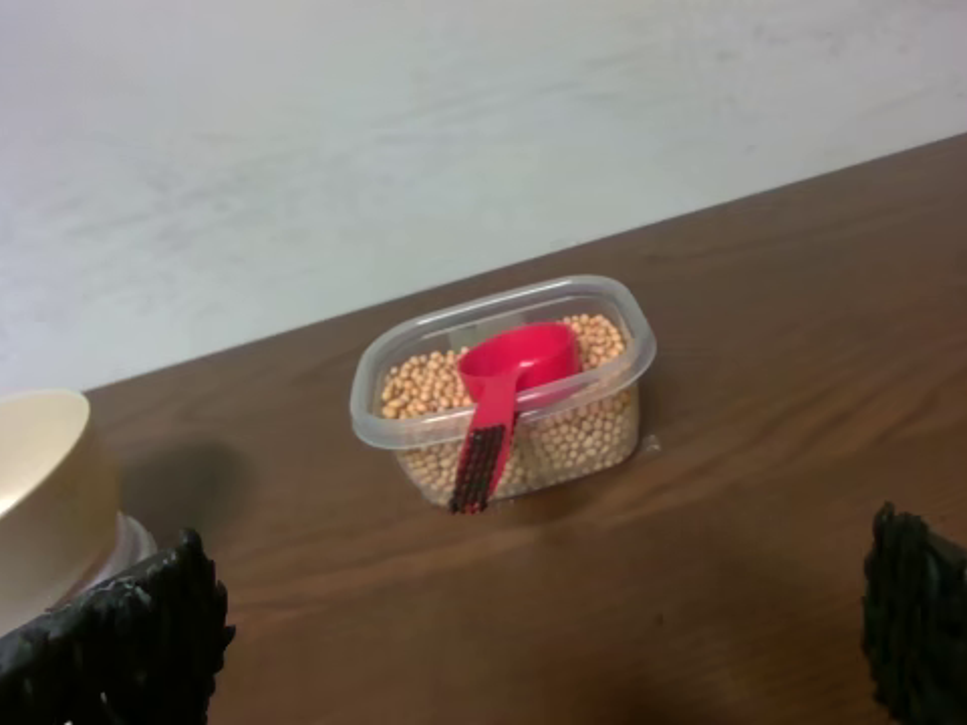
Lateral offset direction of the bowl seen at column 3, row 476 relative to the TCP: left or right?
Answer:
left
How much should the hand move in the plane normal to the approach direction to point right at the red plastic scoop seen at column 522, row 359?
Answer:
left: 0.5cm / down: 7.5cm
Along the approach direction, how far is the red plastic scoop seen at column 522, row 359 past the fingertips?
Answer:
25.0cm
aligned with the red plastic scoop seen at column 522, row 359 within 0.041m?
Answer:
nope
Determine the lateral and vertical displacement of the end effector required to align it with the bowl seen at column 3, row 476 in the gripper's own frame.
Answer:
left: 30.6cm / down: 14.6cm
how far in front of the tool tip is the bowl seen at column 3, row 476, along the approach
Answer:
23.9cm
